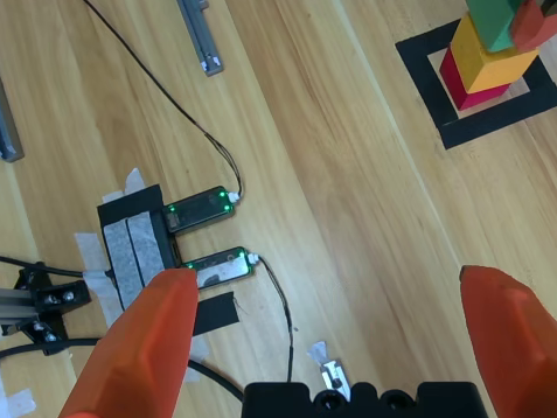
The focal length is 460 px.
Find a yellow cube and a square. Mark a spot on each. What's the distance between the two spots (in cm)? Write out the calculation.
Yellow cube: at (484, 71), depth ≈ 30.3 cm
Square: at (458, 131), depth ≈ 36.9 cm
Difference in the image plane ≈ 2.2 cm
Depth difference = 36.9 - 30.3 = 6.6 cm
Total distance = sqrt(difference in the image plane^2 + depth difference^2) = sqrt(2.2^2 + 6.6^2) = 7.0 cm
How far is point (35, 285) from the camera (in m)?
0.36
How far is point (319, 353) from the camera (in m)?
0.35
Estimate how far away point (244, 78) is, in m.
0.39
